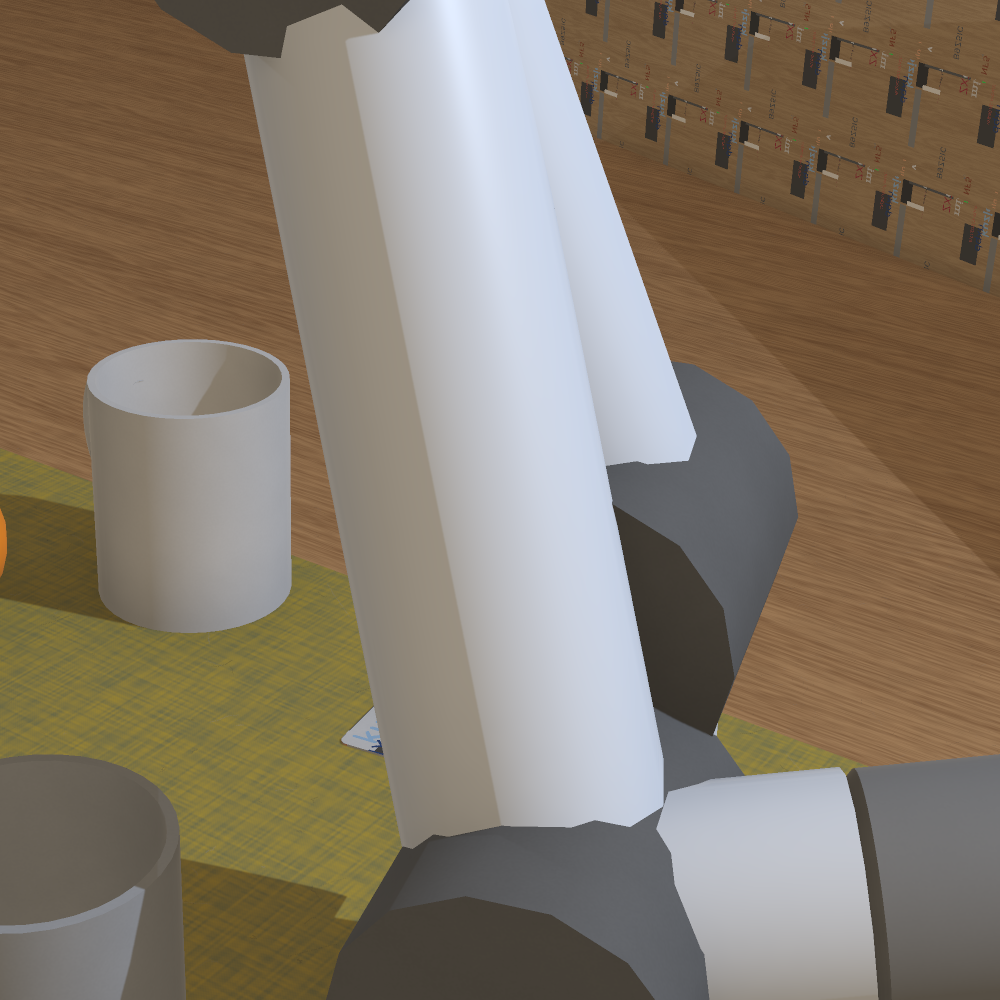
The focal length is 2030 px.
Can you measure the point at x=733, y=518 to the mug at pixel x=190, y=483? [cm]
The estimated distance from the mug at pixel x=190, y=483 to the point at x=733, y=518 is 31.8 cm.
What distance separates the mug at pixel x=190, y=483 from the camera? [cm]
The camera sees the mug at pixel x=190, y=483 at a depth of 77.3 cm.
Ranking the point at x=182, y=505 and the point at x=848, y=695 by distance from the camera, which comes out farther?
For the point at x=182, y=505 versus the point at x=848, y=695, the deeper object is the point at x=848, y=695.
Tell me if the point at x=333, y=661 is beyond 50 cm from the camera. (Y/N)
Y
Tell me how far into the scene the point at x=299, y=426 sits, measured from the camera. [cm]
The point at x=299, y=426 appears at a camera distance of 276.8 cm.
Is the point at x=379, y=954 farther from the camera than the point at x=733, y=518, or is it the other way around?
Out of the point at x=379, y=954 and the point at x=733, y=518, the one further from the camera is the point at x=733, y=518.
